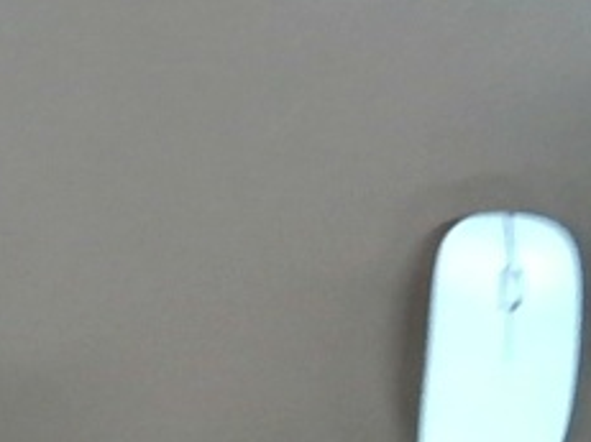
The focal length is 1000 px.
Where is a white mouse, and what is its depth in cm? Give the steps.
Pixel: (505, 295)
Opposite edges: (429, 345), (576, 358)
Size in the image = √((576 − 429)² + (358 − 345)²) = 148 px
Physical size ≈ 5.7 cm
Distance from the camera = focal length × physical size ÷ size in the image = 1000 × 5.7 ÷ 148 = 38.5 cm
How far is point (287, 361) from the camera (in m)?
0.40
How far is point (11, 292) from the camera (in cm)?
39.5
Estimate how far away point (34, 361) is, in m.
0.40
